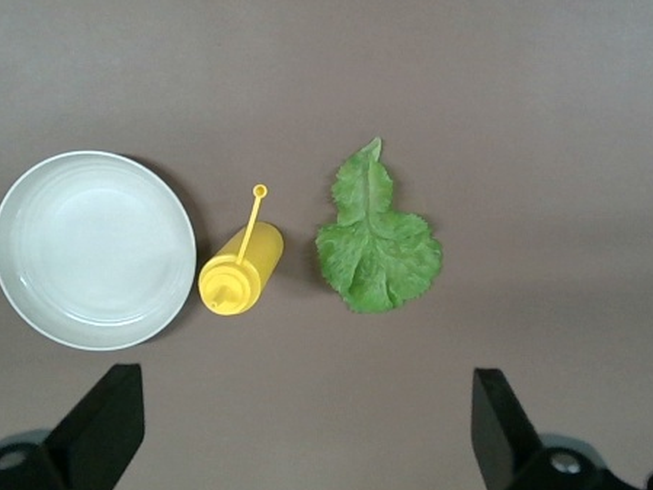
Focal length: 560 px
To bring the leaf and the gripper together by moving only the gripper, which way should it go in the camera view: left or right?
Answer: right
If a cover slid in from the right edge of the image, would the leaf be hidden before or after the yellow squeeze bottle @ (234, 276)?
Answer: before
